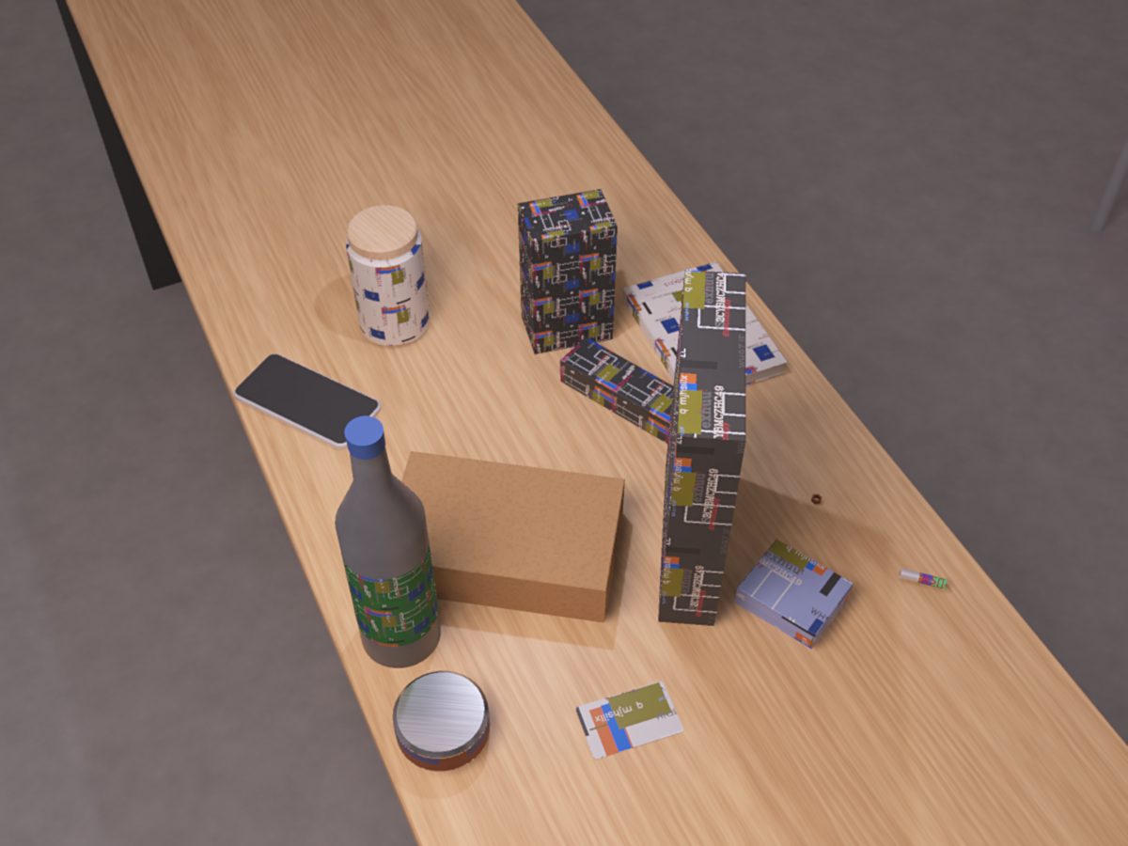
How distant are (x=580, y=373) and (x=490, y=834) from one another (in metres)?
0.509

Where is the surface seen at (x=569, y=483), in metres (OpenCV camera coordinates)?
(0.005, 0.060, 1.274)

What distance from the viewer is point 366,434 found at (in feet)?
3.272

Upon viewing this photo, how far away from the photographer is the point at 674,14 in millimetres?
3216

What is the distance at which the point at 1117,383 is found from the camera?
2423 millimetres

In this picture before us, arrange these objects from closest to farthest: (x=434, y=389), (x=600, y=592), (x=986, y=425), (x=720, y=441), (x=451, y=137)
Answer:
(x=720, y=441) → (x=600, y=592) → (x=434, y=389) → (x=451, y=137) → (x=986, y=425)

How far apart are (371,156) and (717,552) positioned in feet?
2.686

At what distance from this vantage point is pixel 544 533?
1235 mm

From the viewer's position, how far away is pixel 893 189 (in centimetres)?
278.4

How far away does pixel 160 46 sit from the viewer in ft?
6.081

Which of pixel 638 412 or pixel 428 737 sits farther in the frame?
pixel 638 412

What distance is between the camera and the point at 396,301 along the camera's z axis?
1.413 m

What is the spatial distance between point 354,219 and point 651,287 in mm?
354

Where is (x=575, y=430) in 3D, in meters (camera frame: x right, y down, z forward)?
(0.013, 0.008, 1.393)

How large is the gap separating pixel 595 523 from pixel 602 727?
19.4 cm

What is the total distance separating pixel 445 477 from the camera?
50.34 inches

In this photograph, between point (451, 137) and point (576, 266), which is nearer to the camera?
point (576, 266)
